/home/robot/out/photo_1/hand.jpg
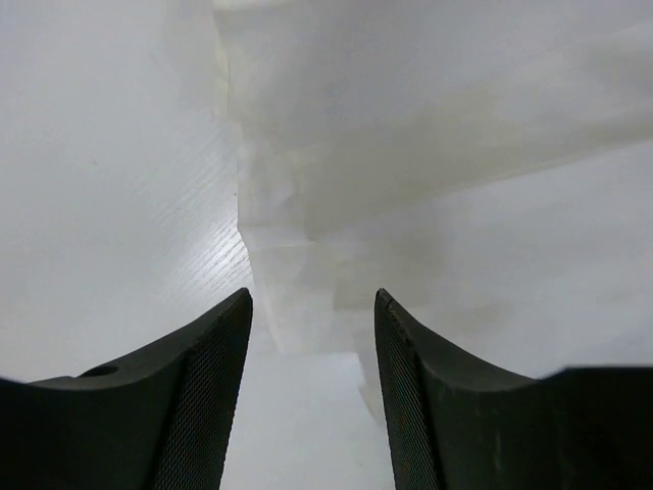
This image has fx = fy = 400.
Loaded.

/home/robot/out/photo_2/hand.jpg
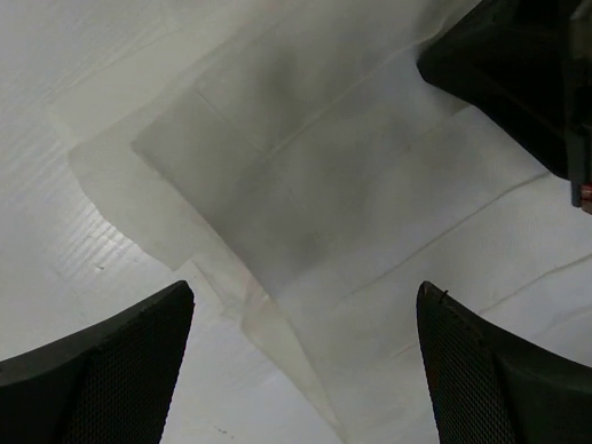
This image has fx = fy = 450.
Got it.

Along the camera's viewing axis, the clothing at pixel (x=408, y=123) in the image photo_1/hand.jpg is 22.0cm out.
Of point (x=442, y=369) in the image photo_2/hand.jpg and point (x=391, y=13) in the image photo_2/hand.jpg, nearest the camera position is point (x=442, y=369) in the image photo_2/hand.jpg.
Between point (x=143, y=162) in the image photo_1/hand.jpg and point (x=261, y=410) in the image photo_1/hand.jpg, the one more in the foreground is point (x=143, y=162) in the image photo_1/hand.jpg.
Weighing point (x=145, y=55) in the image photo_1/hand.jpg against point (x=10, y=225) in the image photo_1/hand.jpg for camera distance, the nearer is point (x=145, y=55) in the image photo_1/hand.jpg.
